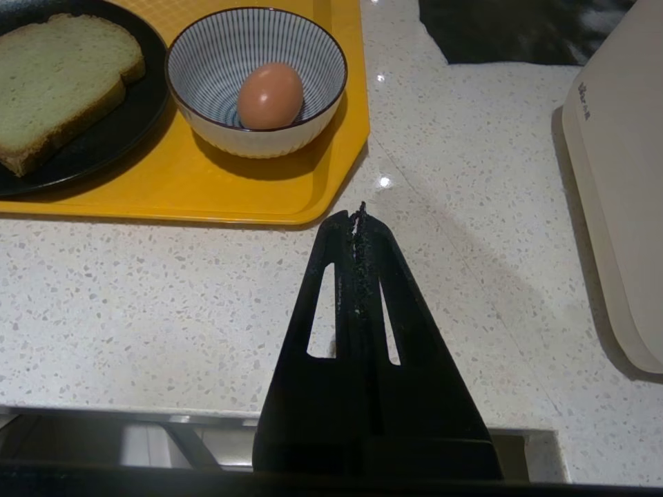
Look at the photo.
With the point at [148, 330] set to zero depth, the point at [310, 165] sits at 2.6 inches.
Along the camera's viewing axis, the point at [130, 133] is 11.8 inches out.
The real-world distance between the point at [130, 133] and the point at [482, 279] is approximately 10.1 inches.
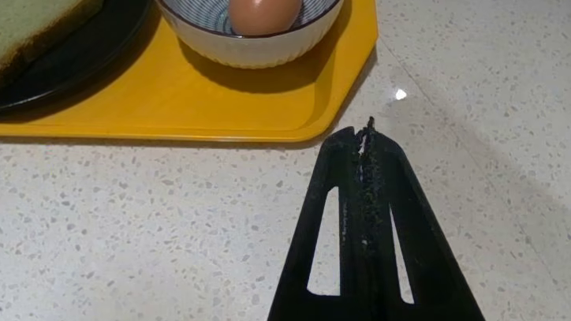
Along the camera's viewing axis, the point at [201, 265] is 10.5 inches out.
The real-world distance between the point at [520, 284] and the point at [201, 265] is approximately 6.7 inches.
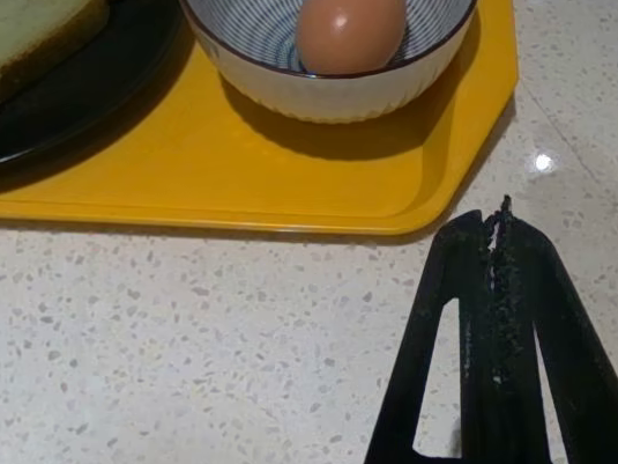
Along the camera's viewing axis, the point at [529, 175] is 12.2 inches out.
The real-world distance between the point at [529, 175] and the point at [329, 282] is approximately 3.9 inches.
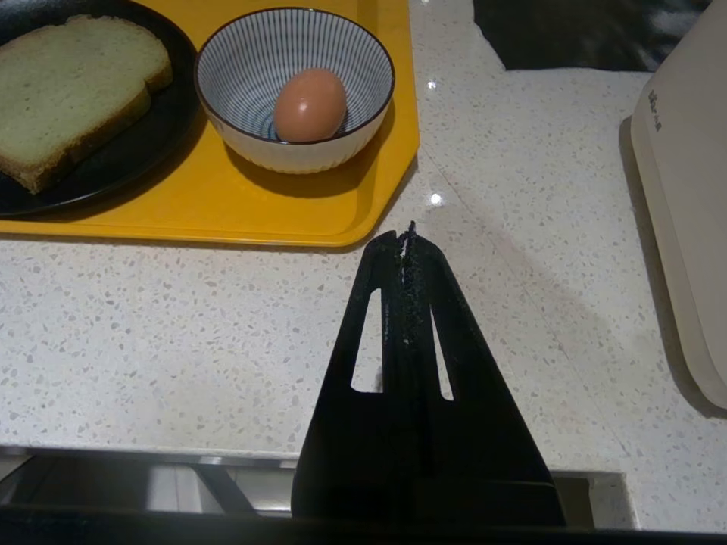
Along the camera's viewing axis, the point at [212, 328] is 10.5 inches out.
The real-world distance between the point at [149, 53] and the point at [410, 140] is approximately 7.3 inches.
